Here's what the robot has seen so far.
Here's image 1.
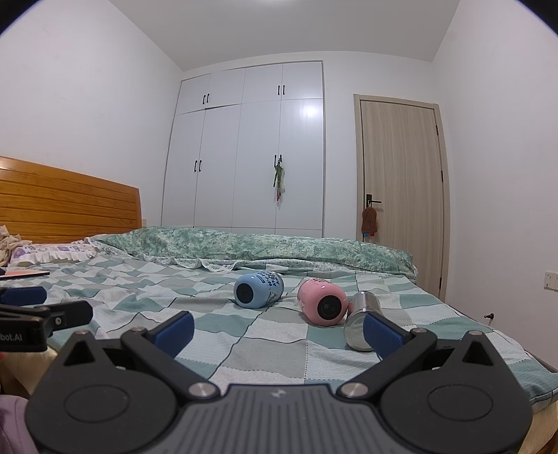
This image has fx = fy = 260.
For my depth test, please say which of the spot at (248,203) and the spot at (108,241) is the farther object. spot at (248,203)
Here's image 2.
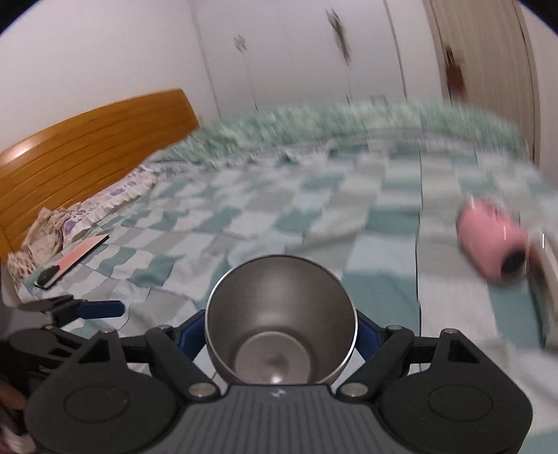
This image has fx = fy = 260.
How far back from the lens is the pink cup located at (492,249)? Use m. 0.24
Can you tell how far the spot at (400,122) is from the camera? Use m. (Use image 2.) 0.76
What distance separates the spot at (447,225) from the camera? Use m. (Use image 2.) 0.38
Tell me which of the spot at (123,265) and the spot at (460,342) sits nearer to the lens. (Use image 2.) spot at (460,342)
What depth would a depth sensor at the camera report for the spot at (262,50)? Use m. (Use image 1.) 2.31
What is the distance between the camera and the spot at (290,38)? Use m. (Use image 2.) 1.60
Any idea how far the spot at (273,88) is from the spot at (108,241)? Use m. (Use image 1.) 2.21
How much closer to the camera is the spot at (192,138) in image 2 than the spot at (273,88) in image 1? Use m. 1.05
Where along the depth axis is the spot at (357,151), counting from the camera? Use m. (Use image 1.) 2.25
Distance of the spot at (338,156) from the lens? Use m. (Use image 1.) 2.29
